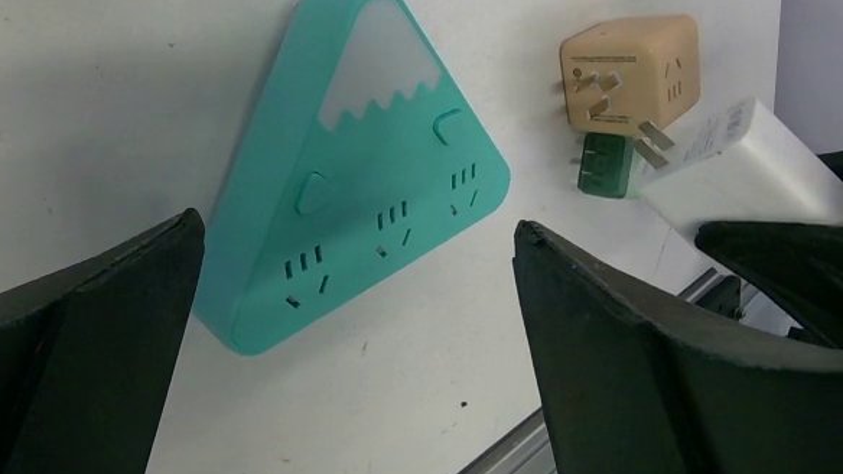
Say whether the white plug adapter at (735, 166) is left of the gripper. No
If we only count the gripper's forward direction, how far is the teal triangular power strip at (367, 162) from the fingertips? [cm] That'd be 4.7 cm.
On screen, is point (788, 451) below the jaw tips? Yes.
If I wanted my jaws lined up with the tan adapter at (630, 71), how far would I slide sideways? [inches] 5.5 in to the right or so.
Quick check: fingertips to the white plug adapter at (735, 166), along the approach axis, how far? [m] 0.049 m along the approach axis.
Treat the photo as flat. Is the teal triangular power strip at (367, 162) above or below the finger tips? The teal triangular power strip at (367, 162) appears above the finger tips in the photo.
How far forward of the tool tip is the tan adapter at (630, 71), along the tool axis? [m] Still 0.152 m.
